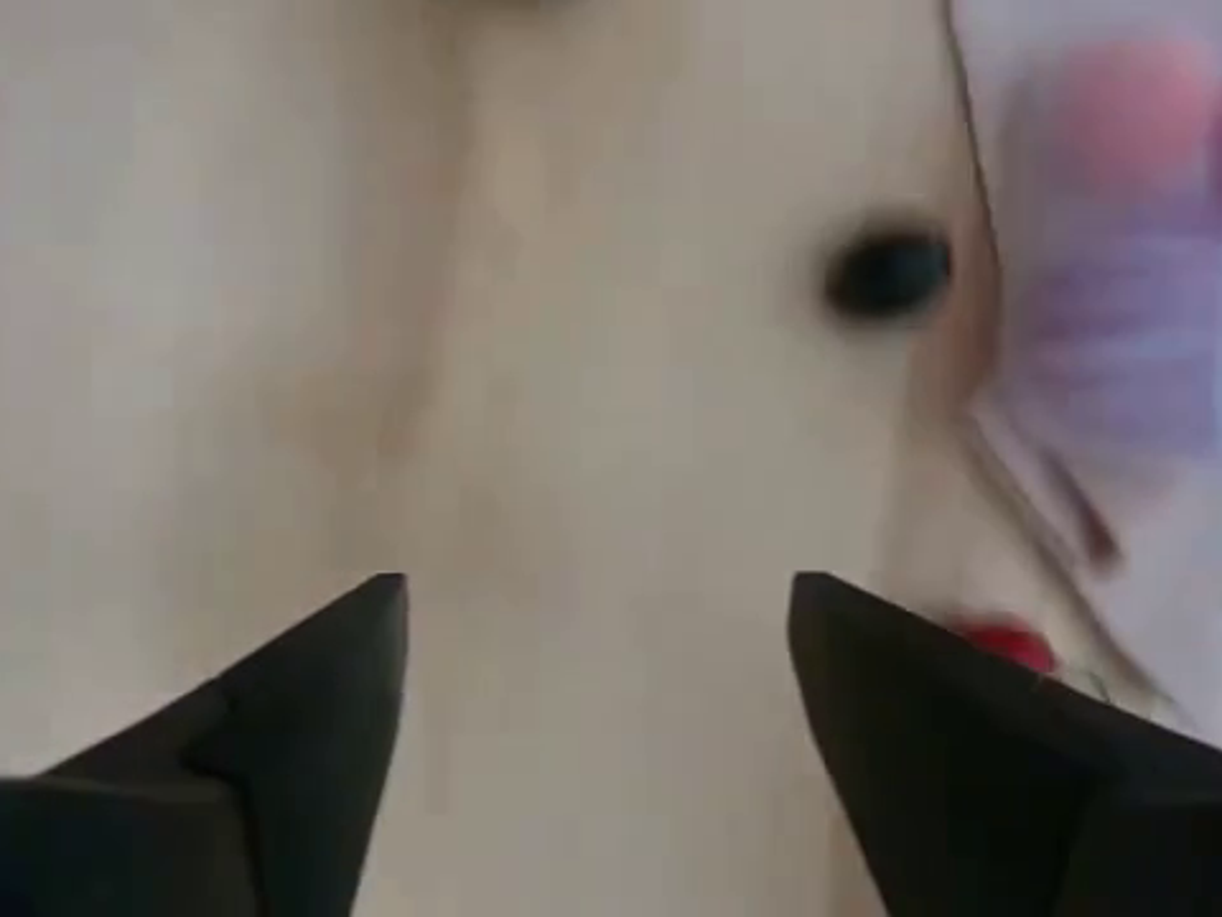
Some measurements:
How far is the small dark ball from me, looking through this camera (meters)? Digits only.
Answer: 0.164
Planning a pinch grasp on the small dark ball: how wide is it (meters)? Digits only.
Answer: 0.023
